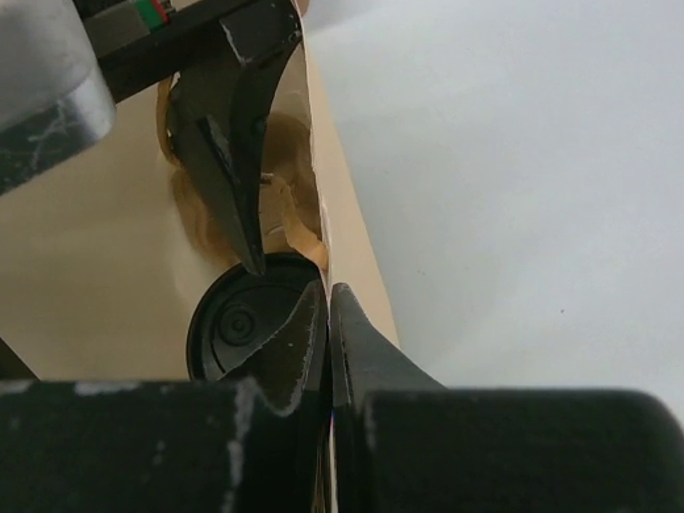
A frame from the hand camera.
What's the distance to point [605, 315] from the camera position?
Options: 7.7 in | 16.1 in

16.1 in

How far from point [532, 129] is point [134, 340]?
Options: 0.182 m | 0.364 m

0.364 m

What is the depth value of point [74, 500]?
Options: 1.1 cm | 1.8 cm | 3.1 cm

3.1 cm

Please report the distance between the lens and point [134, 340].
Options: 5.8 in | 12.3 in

12.3 in

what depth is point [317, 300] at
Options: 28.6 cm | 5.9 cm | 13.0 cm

13.0 cm

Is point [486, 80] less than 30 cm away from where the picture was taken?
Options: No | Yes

No

